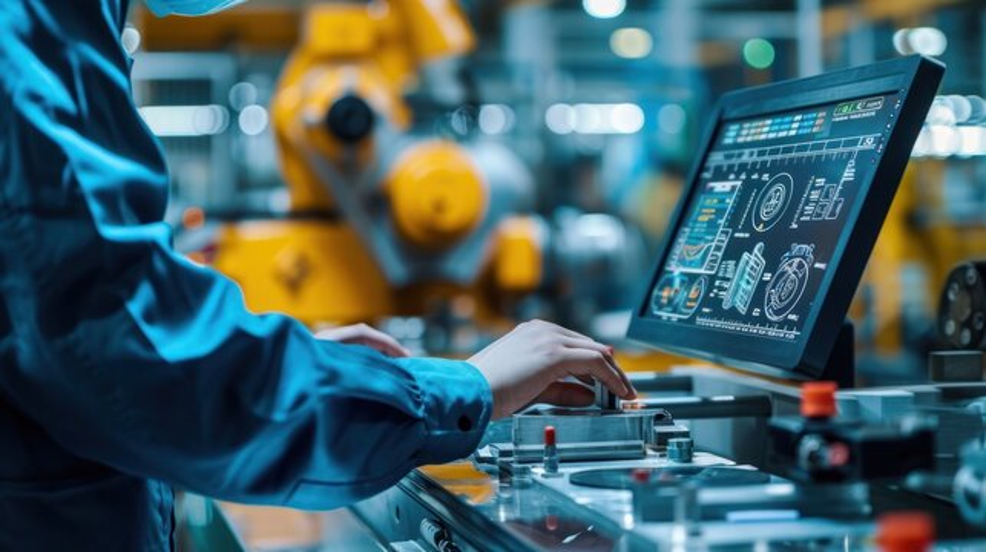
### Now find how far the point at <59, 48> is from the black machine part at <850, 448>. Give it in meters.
0.816 m.

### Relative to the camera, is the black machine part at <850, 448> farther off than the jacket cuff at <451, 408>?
No.

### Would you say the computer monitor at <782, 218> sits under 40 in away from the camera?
No.

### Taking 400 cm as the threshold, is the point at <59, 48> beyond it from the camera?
No.

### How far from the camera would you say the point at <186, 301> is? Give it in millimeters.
1909 mm.

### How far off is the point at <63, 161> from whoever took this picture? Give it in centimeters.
184.4 cm.

